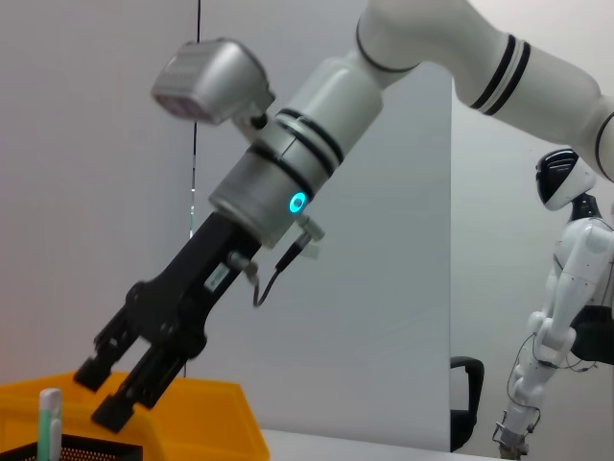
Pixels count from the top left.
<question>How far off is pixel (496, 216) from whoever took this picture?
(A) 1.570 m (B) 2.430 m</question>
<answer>(B)</answer>
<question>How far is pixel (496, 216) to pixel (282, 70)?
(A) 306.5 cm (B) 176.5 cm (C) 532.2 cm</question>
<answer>(B)</answer>
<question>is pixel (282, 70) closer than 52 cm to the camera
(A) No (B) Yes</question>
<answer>(A)</answer>
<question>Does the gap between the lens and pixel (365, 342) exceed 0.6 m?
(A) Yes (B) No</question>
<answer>(A)</answer>
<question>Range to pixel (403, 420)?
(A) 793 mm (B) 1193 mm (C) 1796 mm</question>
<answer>(A)</answer>
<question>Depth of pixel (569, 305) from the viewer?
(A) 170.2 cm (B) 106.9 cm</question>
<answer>(A)</answer>
